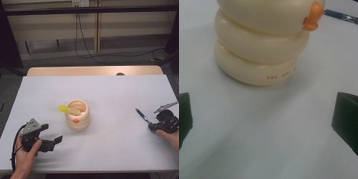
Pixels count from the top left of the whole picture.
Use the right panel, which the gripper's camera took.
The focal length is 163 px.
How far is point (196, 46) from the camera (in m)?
0.221
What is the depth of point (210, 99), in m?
0.168
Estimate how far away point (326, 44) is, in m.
0.283
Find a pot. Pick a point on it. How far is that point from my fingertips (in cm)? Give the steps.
Where the fingertips would meet: at (260, 100), depth ≈ 11.4 cm
Pot: at (259, 48), depth ≈ 14.5 cm
Ahead = object depth - fingertip depth = 14.5 - 11.4 = 3.1 cm
Right of the fingertips ≈ 0.3 cm
Down from the fingertips ≈ -4.4 cm
Straight-line distance = sqrt(ahead^2 + right^2 + down^2) = sqrt(3.1^2 + 0.3^2 + (-4.4)^2) = 5.4 cm
